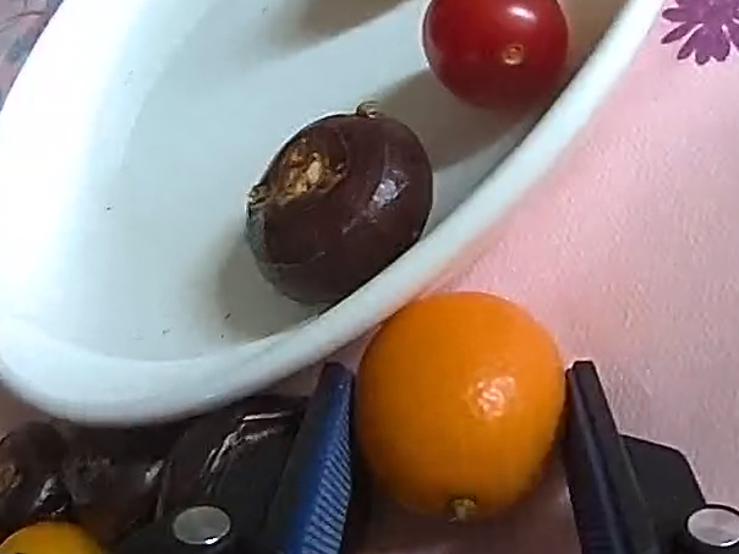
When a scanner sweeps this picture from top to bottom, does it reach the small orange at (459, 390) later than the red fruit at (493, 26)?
yes

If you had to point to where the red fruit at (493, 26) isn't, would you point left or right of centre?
left

